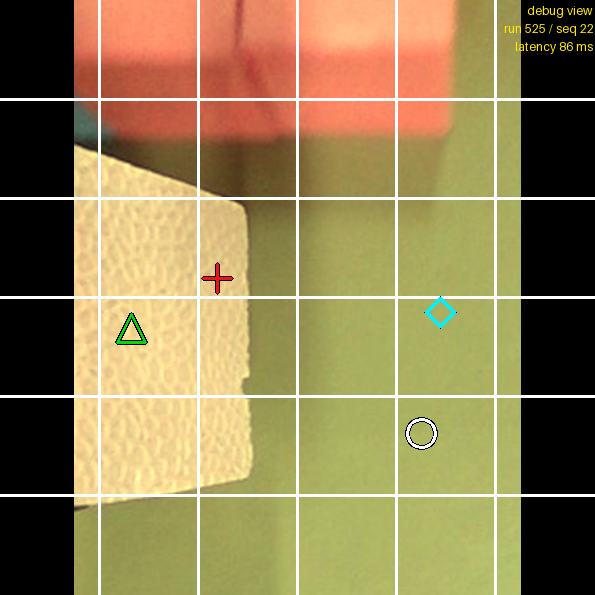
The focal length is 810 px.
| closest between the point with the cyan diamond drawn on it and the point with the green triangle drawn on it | the point with the green triangle drawn on it |
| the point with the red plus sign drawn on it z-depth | 16.6 cm |
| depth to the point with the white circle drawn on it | 26.7 cm |
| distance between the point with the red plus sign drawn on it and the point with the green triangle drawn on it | 3.0 cm |
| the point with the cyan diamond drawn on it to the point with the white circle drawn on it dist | 4.2 cm |
